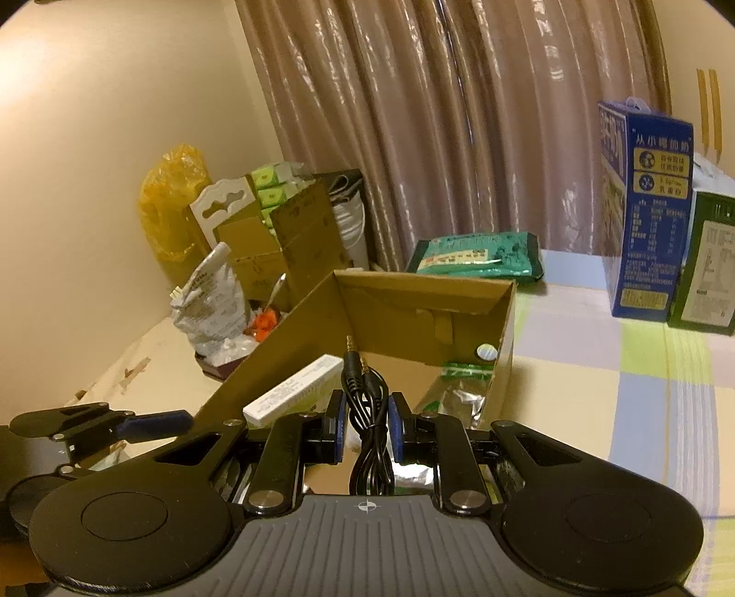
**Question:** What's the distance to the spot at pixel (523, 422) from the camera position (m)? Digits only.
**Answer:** 0.319

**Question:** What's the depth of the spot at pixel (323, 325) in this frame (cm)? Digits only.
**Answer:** 39.4

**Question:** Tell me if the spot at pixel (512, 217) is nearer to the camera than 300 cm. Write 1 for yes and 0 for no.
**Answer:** 1

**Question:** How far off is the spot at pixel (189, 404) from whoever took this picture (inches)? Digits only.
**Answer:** 34.7

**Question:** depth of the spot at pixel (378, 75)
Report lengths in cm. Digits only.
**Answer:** 116.1

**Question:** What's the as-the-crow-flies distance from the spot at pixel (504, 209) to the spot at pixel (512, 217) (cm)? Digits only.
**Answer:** 5.0

